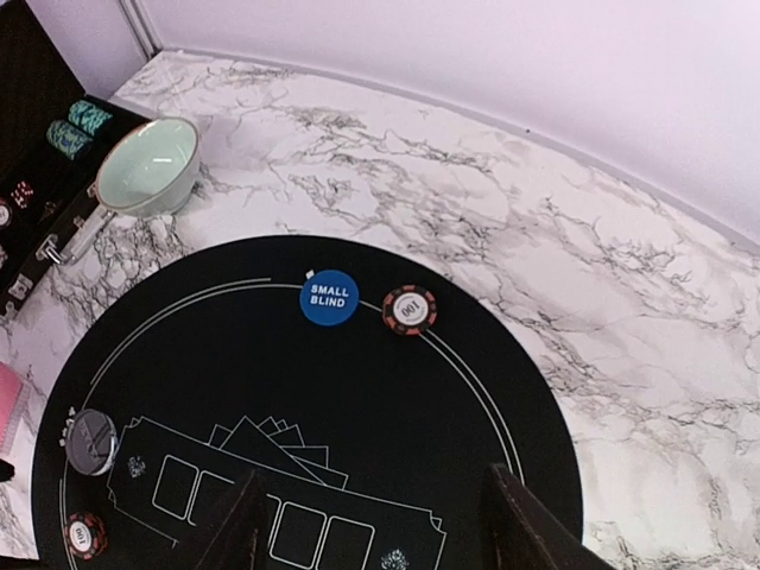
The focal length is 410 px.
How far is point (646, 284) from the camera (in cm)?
32.2
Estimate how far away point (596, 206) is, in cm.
36.3
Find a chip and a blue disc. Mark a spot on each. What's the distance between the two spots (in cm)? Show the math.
Chip: pixel (410, 311), depth ≈ 31.1 cm
Blue disc: pixel (330, 291), depth ≈ 33.5 cm
Gap across the image ≈ 6.4 cm
Depth gap = 33.5 - 31.1 = 2.4 cm
Total distance = sqrt(gap across the image^2 + depth gap^2) = sqrt(6.4^2 + 2.4^2) = 6.8 cm
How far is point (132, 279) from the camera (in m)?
0.363
